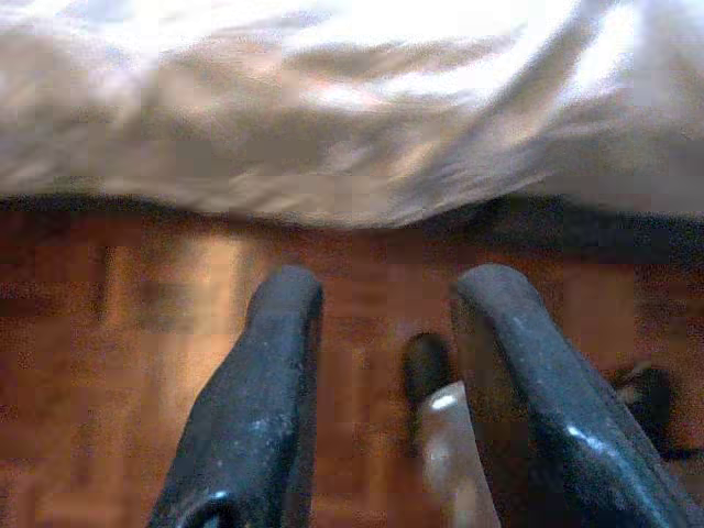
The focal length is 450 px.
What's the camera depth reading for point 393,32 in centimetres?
24.4

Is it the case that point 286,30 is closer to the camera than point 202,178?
Yes.

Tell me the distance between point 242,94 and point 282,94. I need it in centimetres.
2.4

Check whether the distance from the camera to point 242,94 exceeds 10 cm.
Yes.

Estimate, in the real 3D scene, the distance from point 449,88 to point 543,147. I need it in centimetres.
7.1

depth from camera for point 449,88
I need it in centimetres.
24.9

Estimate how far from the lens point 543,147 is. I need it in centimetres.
26.8

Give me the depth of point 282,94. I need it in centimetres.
26.1

